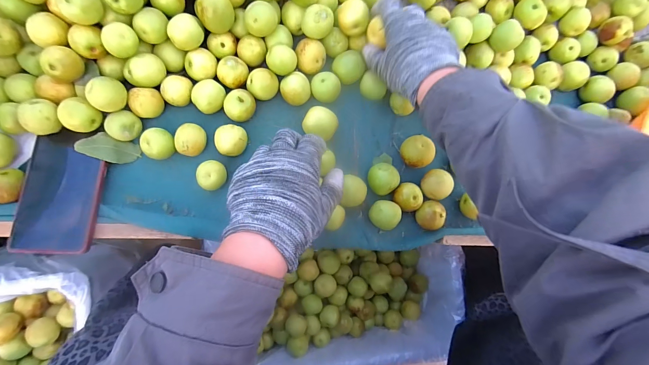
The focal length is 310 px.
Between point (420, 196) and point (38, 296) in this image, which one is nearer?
point (420, 196)

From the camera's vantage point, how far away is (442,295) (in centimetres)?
57.2

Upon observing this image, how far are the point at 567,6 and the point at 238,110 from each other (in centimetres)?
46.6

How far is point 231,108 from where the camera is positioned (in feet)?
1.187

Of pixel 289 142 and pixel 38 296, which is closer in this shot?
pixel 289 142

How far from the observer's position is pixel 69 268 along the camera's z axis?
46.2cm

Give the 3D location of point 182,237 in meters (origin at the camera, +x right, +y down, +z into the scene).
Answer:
(-0.161, 0.063, 0.352)

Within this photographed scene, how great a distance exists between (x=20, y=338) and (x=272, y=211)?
1.786ft

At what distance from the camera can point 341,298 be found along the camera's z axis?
21.85 inches

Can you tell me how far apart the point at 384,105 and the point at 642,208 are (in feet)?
0.908

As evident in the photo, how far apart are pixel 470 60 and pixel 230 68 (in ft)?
1.022

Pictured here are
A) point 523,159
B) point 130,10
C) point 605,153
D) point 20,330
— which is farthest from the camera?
point 20,330

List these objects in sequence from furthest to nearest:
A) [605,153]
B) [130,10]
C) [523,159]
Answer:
[130,10] → [523,159] → [605,153]

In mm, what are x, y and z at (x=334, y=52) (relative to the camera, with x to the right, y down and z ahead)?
(12, -164, 391)

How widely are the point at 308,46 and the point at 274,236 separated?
0.814 ft

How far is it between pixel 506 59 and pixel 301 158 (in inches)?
13.34

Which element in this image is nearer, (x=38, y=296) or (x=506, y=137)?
(x=506, y=137)

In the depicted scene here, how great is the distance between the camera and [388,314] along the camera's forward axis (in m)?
0.619

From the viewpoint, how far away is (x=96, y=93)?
0.322 metres

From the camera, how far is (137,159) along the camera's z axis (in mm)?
365

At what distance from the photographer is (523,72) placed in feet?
1.371

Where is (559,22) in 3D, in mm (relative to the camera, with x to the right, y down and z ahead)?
(337, -230, 444)

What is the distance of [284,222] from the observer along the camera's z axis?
0.234m
